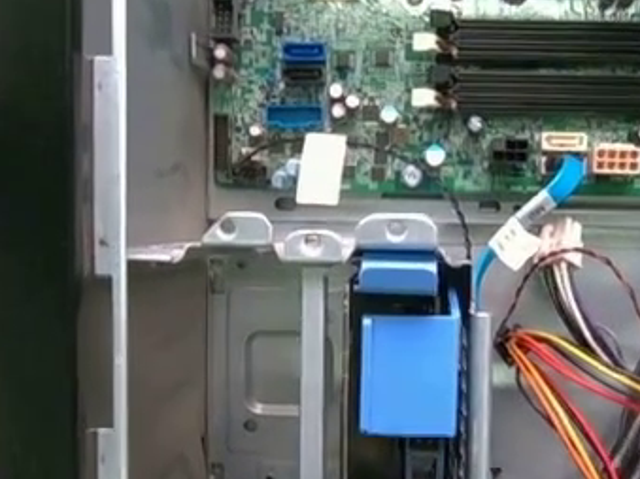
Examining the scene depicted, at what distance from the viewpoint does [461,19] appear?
0.957 feet

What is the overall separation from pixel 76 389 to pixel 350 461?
6.1 centimetres

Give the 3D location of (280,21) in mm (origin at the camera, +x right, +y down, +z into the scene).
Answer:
(-15, -86, 302)

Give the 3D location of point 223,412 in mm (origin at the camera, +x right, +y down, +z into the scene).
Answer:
(-41, 75, 325)

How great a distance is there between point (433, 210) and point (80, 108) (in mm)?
178

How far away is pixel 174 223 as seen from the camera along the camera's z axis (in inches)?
10.93

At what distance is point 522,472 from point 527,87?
0.529 ft

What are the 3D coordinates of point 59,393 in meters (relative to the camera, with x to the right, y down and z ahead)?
(-0.052, 0.031, 0.154)

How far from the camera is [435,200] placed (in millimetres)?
303

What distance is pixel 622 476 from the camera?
0.24 meters

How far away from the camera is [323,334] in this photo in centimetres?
16.8

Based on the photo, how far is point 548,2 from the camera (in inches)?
11.51

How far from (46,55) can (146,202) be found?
102 millimetres

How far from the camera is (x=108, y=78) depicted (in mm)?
157

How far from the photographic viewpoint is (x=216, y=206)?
0.32 meters

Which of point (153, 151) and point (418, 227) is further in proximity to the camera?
point (153, 151)

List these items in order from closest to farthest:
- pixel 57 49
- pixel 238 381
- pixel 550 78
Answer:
pixel 57 49
pixel 550 78
pixel 238 381

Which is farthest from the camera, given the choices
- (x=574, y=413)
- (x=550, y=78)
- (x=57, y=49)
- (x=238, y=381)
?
(x=238, y=381)

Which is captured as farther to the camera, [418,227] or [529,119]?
[529,119]

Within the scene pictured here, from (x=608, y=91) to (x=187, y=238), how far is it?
6.82 inches

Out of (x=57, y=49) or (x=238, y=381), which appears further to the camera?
(x=238, y=381)

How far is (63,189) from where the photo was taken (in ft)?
0.50

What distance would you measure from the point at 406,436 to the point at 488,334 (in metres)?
0.03
